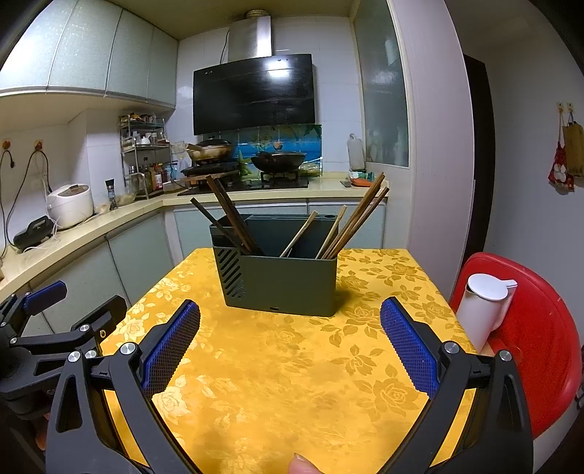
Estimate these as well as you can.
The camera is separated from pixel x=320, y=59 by 1222mm.
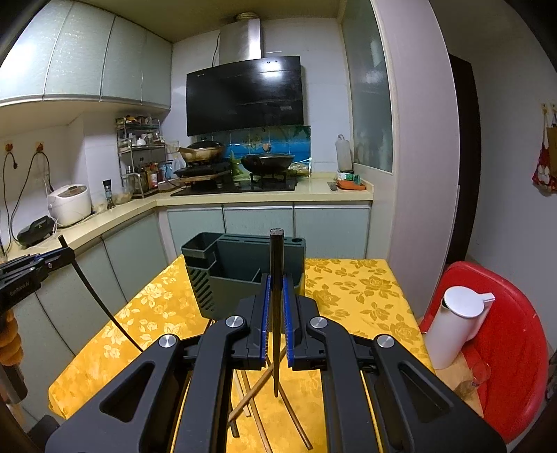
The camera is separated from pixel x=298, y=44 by 1154mm.
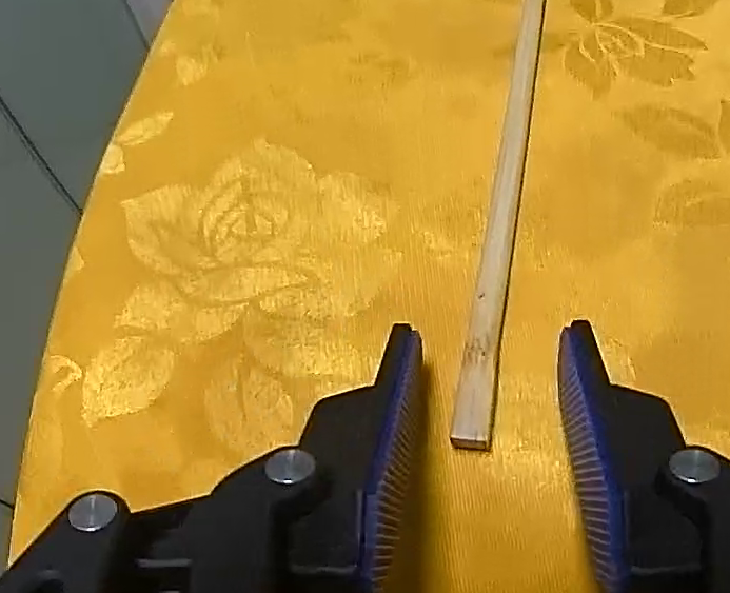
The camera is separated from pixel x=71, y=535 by 75mm.
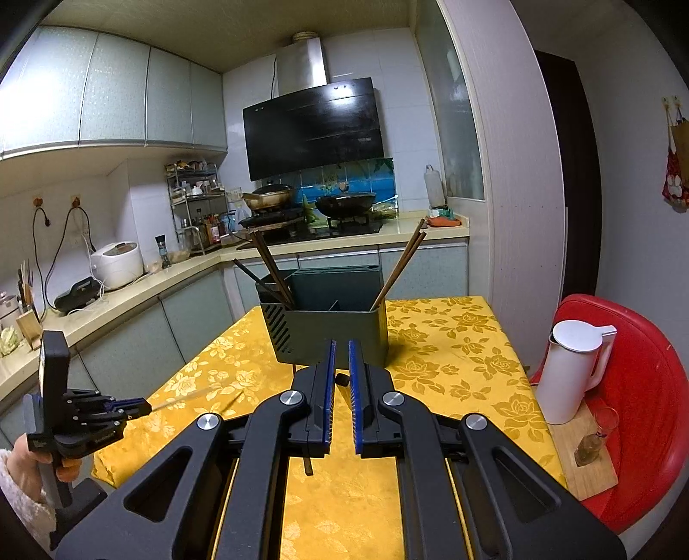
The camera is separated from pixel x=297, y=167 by 1466mm.
